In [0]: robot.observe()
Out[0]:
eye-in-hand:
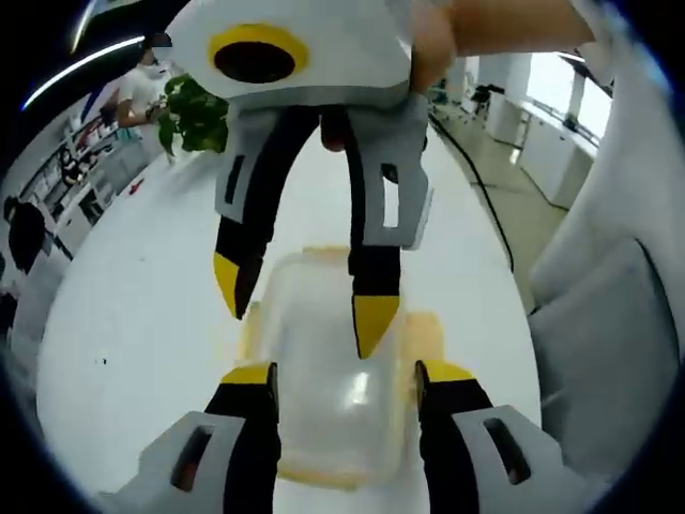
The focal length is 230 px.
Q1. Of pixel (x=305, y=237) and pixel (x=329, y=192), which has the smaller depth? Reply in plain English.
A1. Comparing pixel (x=305, y=237) and pixel (x=329, y=192), the smaller distance from the camera belongs to pixel (x=305, y=237).

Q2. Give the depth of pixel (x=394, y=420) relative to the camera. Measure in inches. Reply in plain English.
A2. In this image, the depth of pixel (x=394, y=420) is roughly 6.3 inches.

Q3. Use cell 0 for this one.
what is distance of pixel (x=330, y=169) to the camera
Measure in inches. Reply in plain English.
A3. Seen from the camera, pixel (x=330, y=169) lies at a depth of 16.6 inches.

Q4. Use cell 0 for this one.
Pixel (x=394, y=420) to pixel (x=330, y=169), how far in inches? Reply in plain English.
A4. A straight line from pixel (x=394, y=420) to pixel (x=330, y=169) would be 16.4 inches long.

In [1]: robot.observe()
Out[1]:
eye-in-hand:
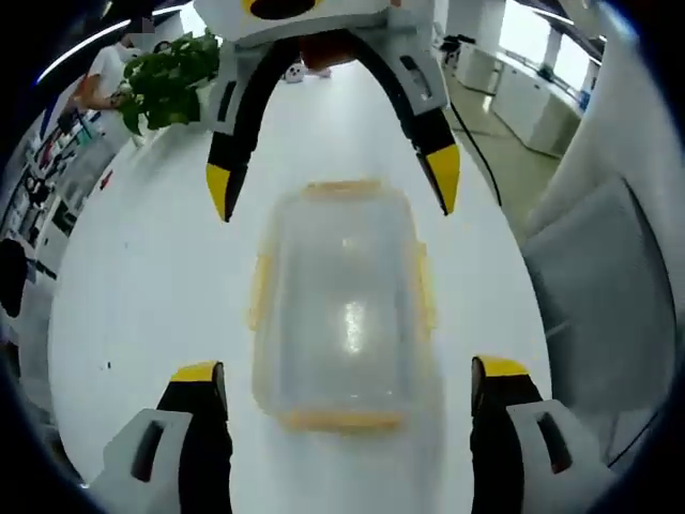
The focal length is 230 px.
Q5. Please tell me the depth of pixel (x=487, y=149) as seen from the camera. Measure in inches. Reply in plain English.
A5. Measured from the camera, pixel (x=487, y=149) is 63.1 inches away.

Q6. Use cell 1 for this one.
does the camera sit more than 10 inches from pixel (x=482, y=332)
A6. no

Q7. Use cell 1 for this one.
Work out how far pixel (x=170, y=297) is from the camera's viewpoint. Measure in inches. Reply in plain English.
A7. The distance from the camera to pixel (x=170, y=297) is 8.3 inches.

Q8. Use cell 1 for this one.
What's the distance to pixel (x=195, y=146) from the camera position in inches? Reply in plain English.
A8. As far as I can tell, pixel (x=195, y=146) is 14.4 inches from the camera.

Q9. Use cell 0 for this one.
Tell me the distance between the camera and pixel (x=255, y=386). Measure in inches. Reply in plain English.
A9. Pixel (x=255, y=386) lies at roughly 3.1 inches from the camera.

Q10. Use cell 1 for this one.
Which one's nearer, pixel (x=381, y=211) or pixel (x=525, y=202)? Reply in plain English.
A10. Between pixel (x=381, y=211) and pixel (x=525, y=202), the one closer to the camera is pixel (x=381, y=211).

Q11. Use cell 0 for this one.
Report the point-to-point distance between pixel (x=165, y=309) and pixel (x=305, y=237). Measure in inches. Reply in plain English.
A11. Between pixel (x=165, y=309) and pixel (x=305, y=237), the distance is 9.0 inches.

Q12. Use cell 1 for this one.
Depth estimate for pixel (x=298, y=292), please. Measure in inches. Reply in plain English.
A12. The depth of pixel (x=298, y=292) is 8.5 inches.

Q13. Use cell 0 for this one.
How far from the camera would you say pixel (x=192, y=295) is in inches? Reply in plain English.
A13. The distance between the lens and pixel (x=192, y=295) is 9.7 inches.

